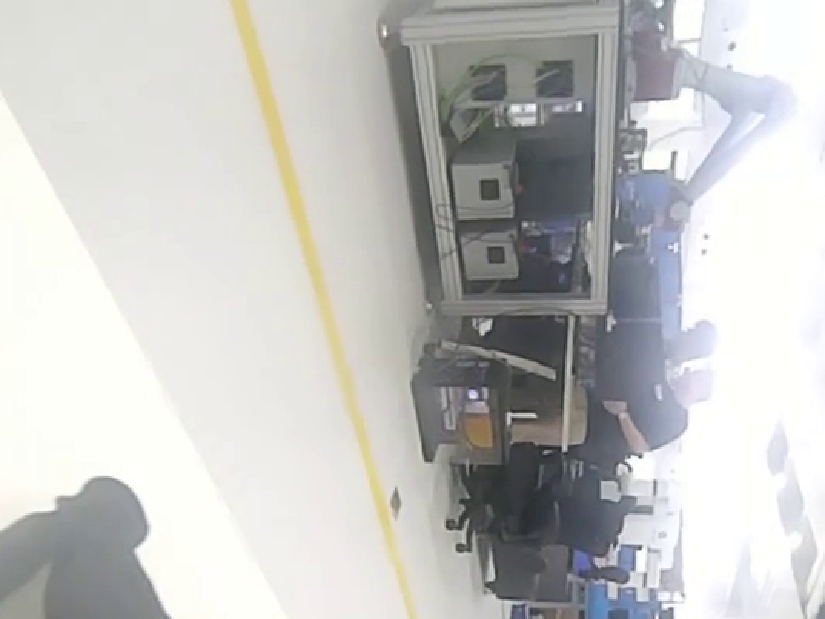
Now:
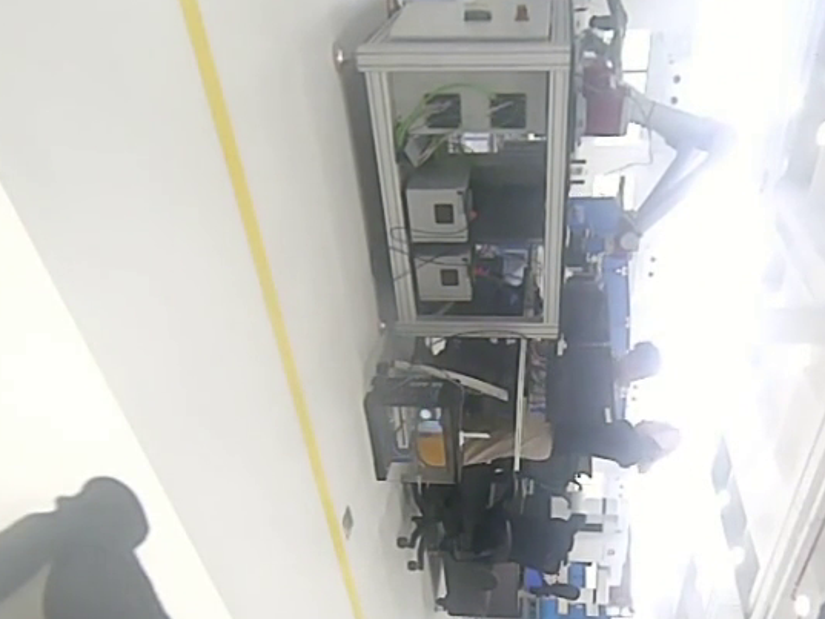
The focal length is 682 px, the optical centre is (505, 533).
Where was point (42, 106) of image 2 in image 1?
[91, 87]
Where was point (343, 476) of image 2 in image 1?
[391, 458]
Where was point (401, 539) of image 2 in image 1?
[449, 522]
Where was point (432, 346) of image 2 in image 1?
[479, 325]
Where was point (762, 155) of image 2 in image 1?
[822, 122]
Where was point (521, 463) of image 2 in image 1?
[569, 444]
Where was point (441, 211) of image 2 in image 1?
[487, 186]
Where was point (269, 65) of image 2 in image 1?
[314, 43]
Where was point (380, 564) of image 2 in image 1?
[428, 546]
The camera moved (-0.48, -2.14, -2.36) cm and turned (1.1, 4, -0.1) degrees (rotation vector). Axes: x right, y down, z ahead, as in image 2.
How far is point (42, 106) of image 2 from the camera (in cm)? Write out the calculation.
Same point in image 1: (91, 87)
Lens distortion: small
Without the rotation = (91, 87) rotated by (-1.1, -4, 0.1) degrees = (30, 85)
Disparity in y = 85 - 106 = -21 px
Pixels from centre = 85 - 533 = -448 px
Depth = (focal length * move down - pixels from centre * move ahead) / disparity = (682 * (-2.14) - (-448) * (-2.36)) / (-21) = (-1459.48 - 1057.28) / (-21) = -2516.76 / (-21) = 119.8 cm
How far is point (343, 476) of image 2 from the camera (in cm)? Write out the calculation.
Same point in image 1: (391, 458)
Lens distortion: small
Without the rotation = (391, 458) rotated by (-1.1, -4, 0.1) degrees = (342, 470)
Disparity in y = 470 - 476 = -6 px, too small to triangulate
Depth ~ 286.3 cm
